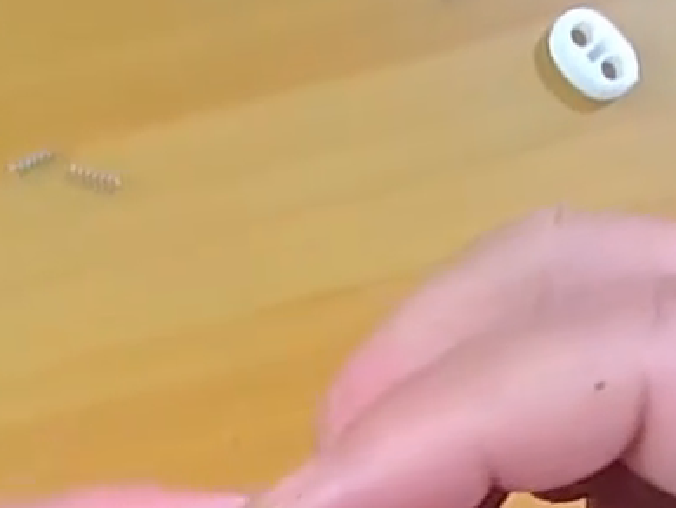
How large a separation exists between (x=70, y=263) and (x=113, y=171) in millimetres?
22

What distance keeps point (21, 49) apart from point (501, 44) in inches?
4.26

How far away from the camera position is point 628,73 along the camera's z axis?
0.841 ft

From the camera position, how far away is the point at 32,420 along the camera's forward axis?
23.6 cm

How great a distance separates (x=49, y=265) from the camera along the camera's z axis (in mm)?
239

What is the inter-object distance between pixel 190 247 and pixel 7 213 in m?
0.040

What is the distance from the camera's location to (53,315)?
238 mm

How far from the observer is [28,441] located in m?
0.235

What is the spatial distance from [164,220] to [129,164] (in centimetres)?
1.5

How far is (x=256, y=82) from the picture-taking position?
0.249 m

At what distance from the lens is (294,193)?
249 mm

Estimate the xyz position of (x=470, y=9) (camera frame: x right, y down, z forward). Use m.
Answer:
(0.030, -0.056, 0.256)

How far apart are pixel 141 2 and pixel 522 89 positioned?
3.49 inches

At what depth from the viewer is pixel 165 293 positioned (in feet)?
0.794

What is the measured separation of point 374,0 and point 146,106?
0.057m

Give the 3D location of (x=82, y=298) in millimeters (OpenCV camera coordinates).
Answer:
(-56, 10, 239)

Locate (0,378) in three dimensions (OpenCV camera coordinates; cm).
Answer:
(-7.3, 2.7, 23.6)

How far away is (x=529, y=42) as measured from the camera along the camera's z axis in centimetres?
25.8
